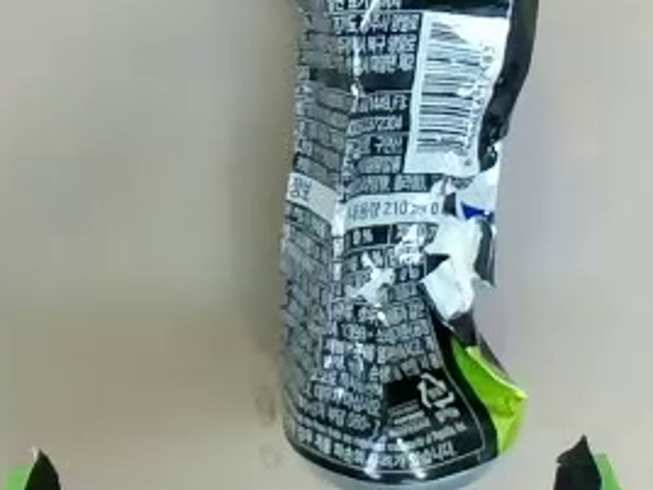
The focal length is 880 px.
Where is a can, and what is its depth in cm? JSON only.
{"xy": [417, 3], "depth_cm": 14.9}
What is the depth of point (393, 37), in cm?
15.2
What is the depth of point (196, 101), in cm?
19.5
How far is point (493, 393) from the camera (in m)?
0.175
